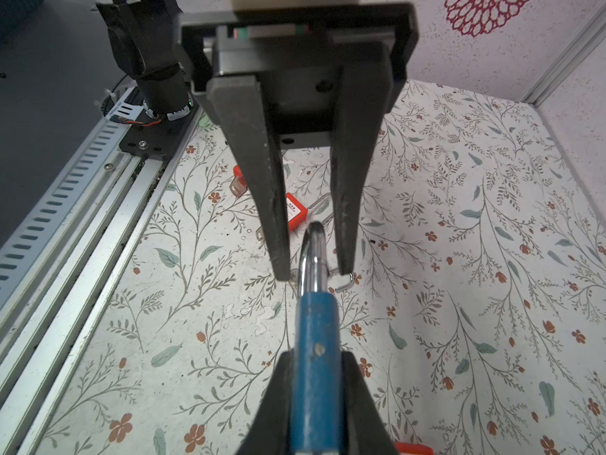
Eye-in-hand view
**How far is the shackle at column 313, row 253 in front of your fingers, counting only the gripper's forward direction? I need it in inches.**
0.7

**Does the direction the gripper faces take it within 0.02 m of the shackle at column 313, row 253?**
no

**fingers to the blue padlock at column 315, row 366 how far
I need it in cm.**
2.9

